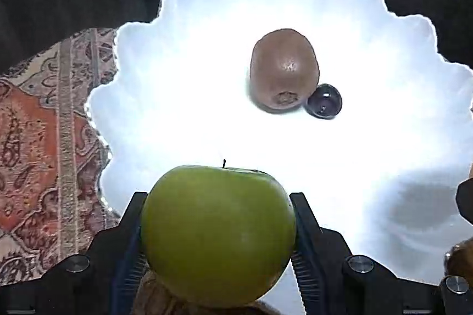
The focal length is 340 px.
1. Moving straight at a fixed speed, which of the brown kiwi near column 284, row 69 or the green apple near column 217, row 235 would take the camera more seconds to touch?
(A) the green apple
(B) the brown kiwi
B
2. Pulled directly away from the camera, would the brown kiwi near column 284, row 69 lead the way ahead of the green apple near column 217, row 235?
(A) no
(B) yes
B
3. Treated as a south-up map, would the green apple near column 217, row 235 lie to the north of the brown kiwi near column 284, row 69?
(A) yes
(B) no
A
